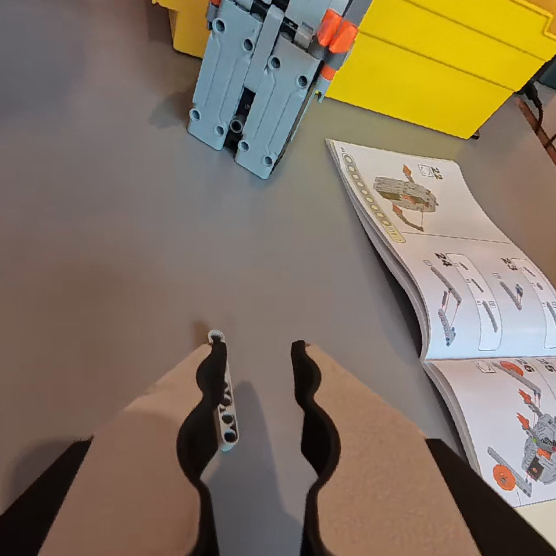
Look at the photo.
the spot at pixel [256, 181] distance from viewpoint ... 306 mm
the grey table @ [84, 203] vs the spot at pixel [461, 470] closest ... The spot at pixel [461, 470]
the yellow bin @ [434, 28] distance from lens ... 368 mm
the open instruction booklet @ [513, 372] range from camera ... 276 mm
